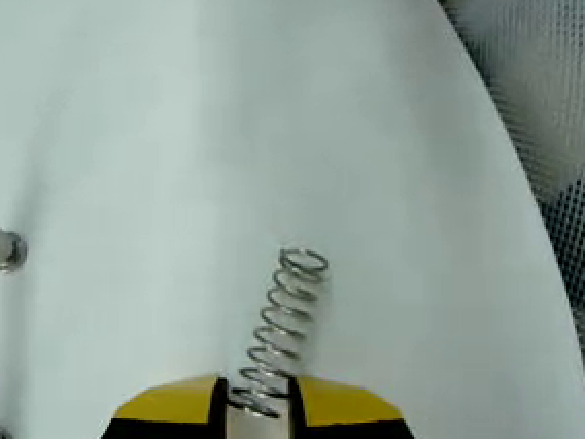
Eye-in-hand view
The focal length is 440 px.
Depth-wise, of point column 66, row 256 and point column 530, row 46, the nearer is point column 66, row 256.
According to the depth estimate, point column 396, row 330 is 14 centimeters from the camera.
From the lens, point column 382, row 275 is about 15 centimeters away.
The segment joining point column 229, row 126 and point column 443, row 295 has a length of 10 centimeters.
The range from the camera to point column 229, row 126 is 17 centimeters.
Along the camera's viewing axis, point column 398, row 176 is 16 centimeters out.
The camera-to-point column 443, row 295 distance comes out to 14 centimeters.
